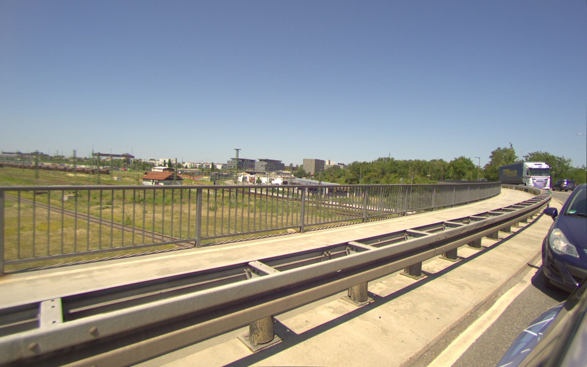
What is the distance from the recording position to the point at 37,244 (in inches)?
1363

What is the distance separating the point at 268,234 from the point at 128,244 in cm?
1822

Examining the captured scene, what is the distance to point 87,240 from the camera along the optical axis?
36.6 metres

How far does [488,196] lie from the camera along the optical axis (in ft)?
59.7

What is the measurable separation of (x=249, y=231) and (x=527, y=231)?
40528mm

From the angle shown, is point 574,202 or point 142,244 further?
point 142,244

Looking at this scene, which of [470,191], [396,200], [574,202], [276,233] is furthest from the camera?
[276,233]

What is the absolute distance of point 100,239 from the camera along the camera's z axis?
3733cm

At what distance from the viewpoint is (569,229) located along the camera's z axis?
3.86m

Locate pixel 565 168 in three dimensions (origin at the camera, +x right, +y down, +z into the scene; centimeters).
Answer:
(6428, -248, 7061)

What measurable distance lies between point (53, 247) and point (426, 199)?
127 ft

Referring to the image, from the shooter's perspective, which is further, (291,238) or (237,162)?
(237,162)

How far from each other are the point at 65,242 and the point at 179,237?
12.6 m

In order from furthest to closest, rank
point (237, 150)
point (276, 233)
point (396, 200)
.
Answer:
point (237, 150) → point (276, 233) → point (396, 200)

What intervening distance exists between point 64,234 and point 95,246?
859 cm

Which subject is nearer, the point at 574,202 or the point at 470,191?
the point at 574,202

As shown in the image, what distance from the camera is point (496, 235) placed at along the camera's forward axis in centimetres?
686

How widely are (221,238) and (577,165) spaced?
82.5m

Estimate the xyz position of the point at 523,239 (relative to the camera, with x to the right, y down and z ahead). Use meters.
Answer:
(5.40, 1.32, 6.99)

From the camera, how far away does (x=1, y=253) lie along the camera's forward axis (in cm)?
3046

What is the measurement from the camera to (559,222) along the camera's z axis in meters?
4.14

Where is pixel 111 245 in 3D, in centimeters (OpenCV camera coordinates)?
(-2053, 724, 3497)

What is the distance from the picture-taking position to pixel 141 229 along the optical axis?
46.3 meters
